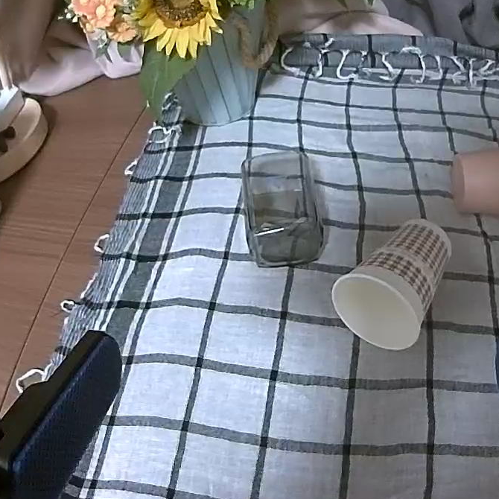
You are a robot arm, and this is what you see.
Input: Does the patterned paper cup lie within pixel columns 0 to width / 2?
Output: no
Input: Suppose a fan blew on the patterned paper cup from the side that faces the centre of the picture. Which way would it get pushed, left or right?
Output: right
